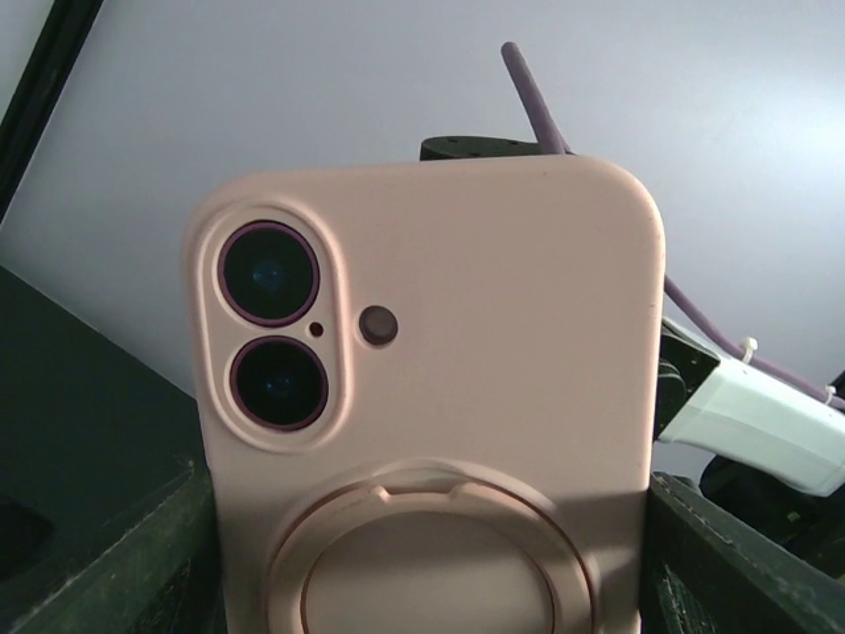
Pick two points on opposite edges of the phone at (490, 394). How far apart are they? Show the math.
Actual span: about 7.6 cm
Endpoints: (197, 394), (654, 394)
Span in pixels = 654 - 197 = 457 px
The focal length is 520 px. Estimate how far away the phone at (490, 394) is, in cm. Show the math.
Distance = focal length * actual span / span in pixels = 520 * 7.6 / 457 = 8.6 cm
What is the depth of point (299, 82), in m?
0.617
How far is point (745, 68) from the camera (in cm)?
56.9
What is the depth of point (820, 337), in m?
0.638
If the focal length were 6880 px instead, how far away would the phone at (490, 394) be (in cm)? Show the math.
Distance = focal length * actual span / span in pixels = 6880 * 7.6 / 457 = 114.4 cm
